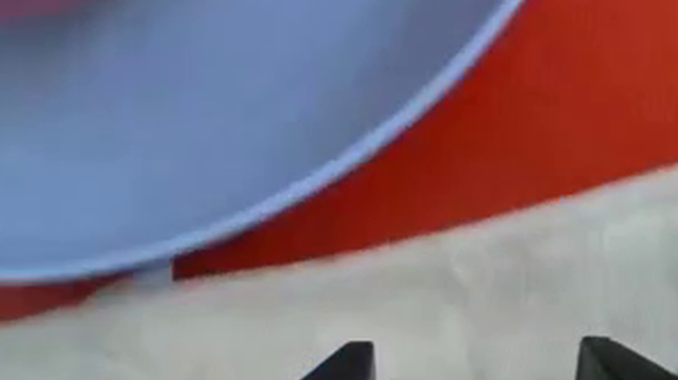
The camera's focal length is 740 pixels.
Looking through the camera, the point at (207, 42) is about 0.193 metres away.
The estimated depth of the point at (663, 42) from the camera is 0.172 metres.
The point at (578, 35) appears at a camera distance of 0.176 metres.
